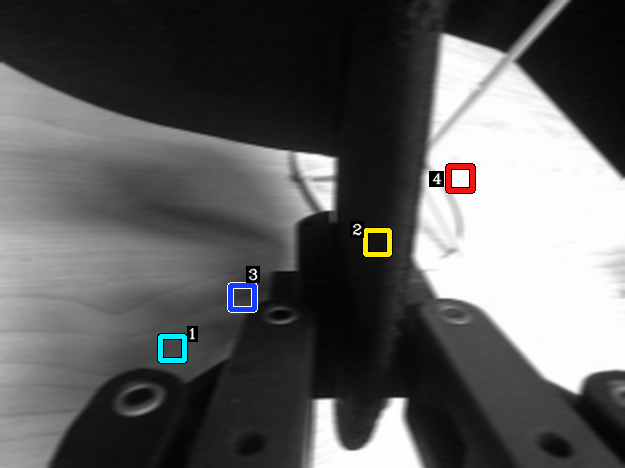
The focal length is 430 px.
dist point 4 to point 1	27 cm
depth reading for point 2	6 cm
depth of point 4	35 cm
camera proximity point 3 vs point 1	Point 1
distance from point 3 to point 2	14 cm
